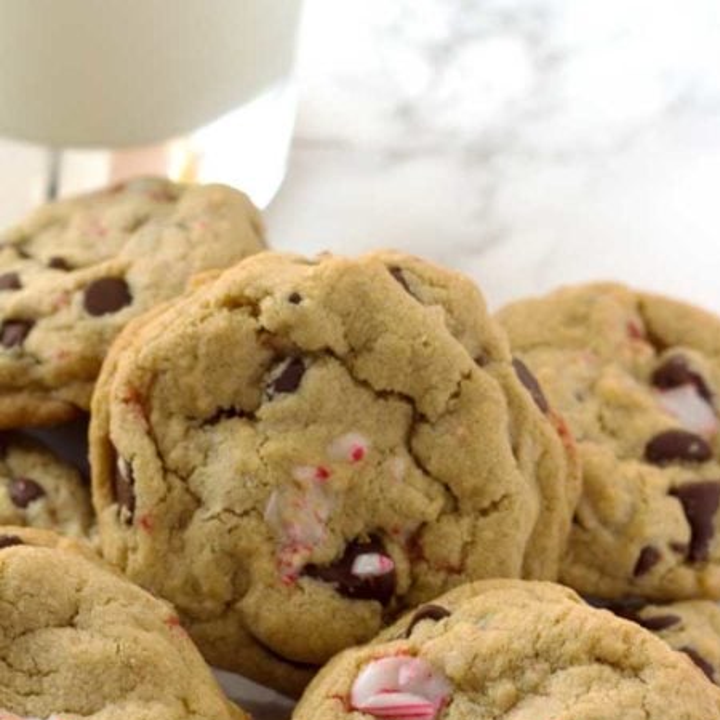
the chocolate chip at (357, 578) len: 0.6 inches
measured depth of the chocolate chip at (357, 578): 17.2 inches
